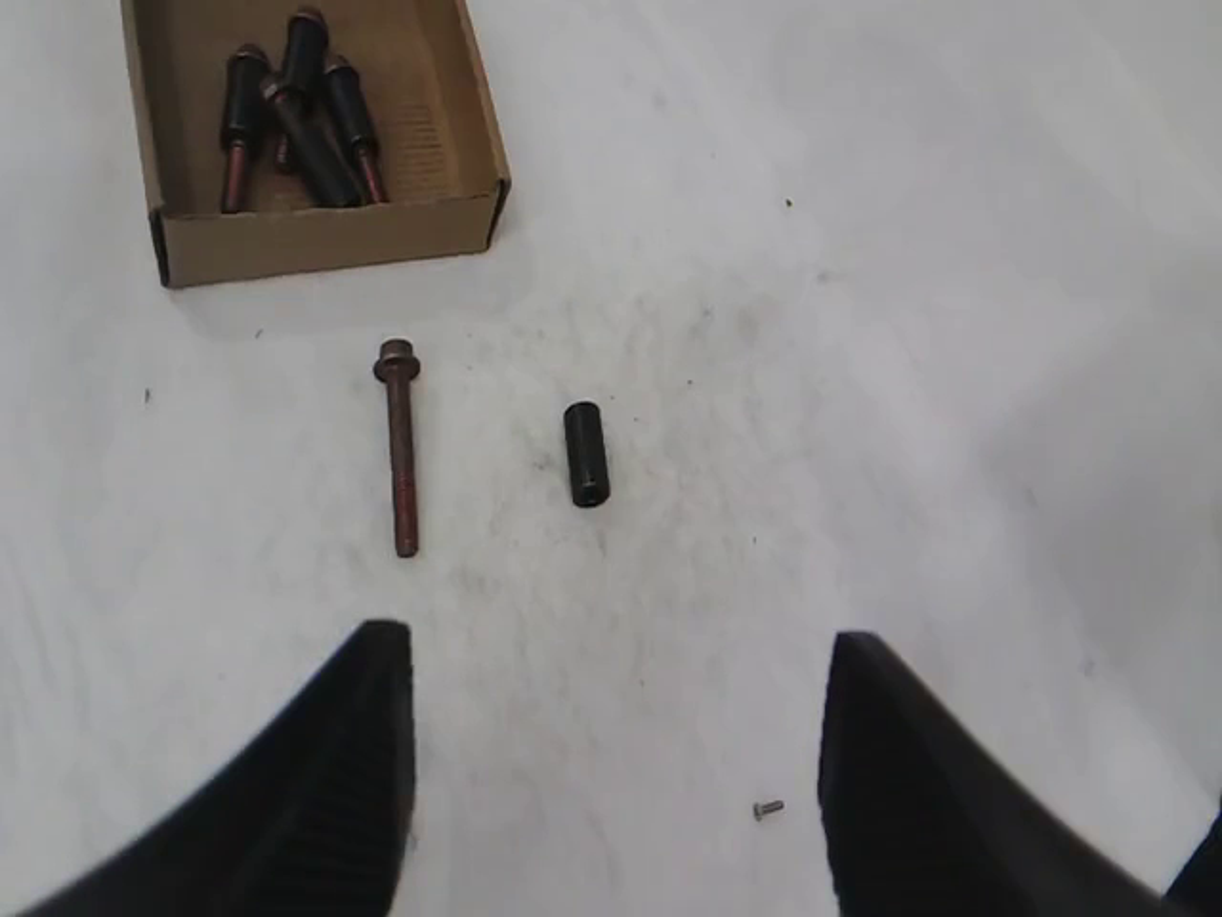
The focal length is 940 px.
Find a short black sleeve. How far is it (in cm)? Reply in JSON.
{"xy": [589, 455], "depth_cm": 34.5}
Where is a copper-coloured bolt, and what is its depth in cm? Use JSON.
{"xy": [400, 449], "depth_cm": 32.6}
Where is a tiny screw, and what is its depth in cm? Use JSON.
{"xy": [770, 809], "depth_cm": 33.6}
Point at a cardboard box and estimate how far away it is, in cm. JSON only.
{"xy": [321, 234], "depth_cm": 34.5}
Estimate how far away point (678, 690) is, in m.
0.35
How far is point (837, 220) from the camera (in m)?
0.46
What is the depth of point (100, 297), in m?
0.34
